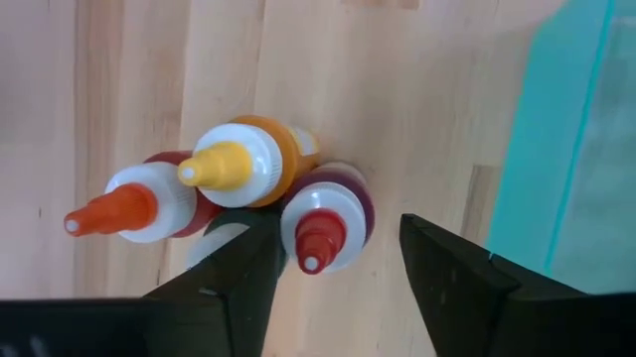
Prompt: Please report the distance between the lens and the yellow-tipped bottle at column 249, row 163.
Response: 0.10 m.

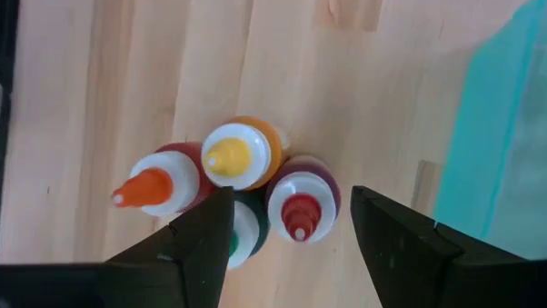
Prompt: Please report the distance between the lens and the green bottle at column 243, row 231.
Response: 0.12 m.

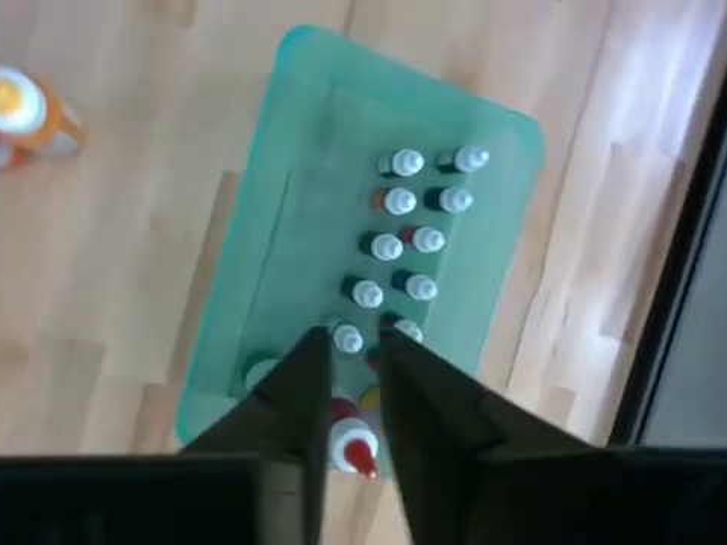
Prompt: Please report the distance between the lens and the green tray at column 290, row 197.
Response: 0.35 m.

